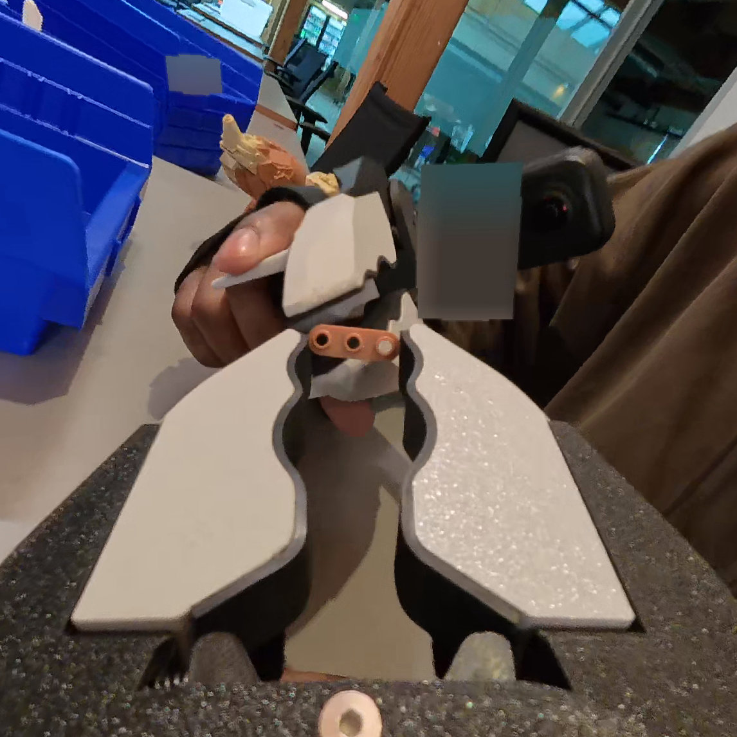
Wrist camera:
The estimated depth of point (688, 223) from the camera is 0.334 m.
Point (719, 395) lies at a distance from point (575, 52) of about 5.008 m.
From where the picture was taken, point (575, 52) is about 4.302 m away.
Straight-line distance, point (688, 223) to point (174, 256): 0.359 m.
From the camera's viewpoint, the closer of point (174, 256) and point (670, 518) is point (670, 518).
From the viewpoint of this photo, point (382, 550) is 0.255 m away.
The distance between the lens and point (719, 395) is 0.281 m.
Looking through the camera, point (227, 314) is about 0.219 m away.
